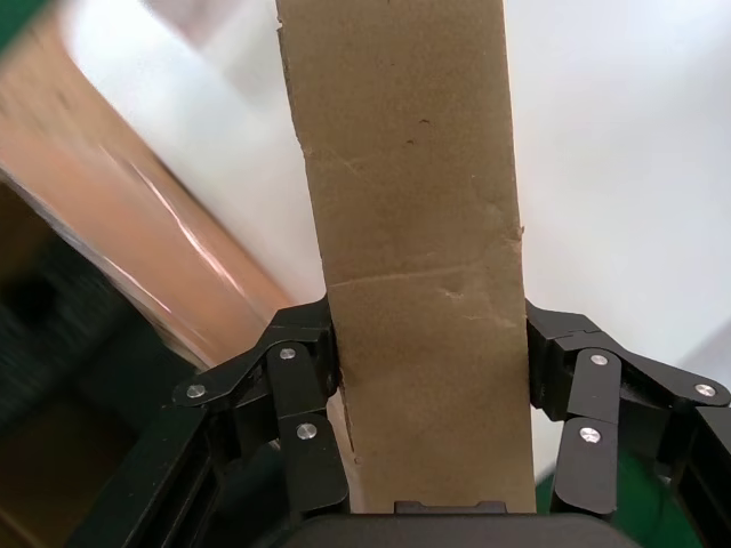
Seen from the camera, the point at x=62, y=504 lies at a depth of 19.6 inches.
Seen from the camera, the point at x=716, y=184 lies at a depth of 15.7 inches.
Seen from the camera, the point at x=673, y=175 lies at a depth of 15.7 inches.
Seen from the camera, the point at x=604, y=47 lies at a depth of 15.0 inches.
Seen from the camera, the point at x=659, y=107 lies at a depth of 15.3 inches.
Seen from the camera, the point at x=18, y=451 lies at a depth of 20.1 inches.
